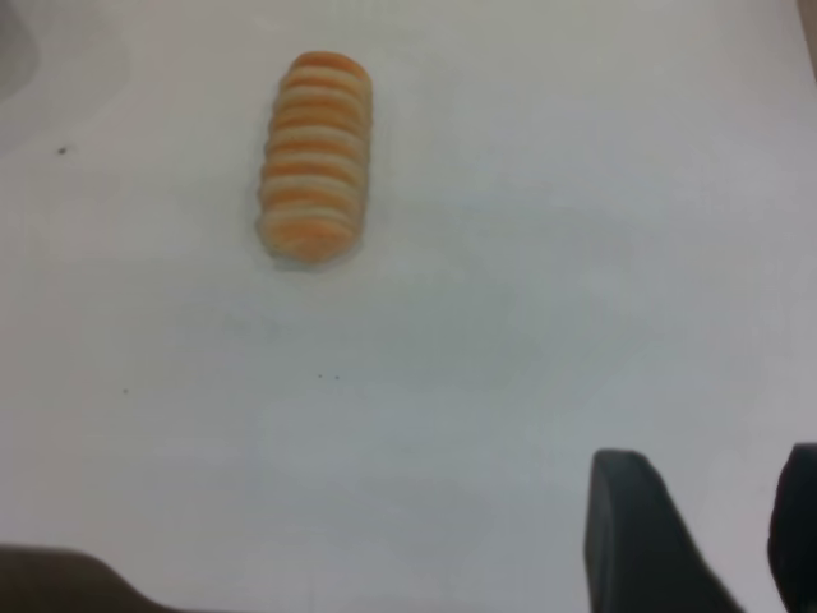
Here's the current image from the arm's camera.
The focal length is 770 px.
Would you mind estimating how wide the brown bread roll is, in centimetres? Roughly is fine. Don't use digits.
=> six centimetres
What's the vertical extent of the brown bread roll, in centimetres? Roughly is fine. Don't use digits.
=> four centimetres
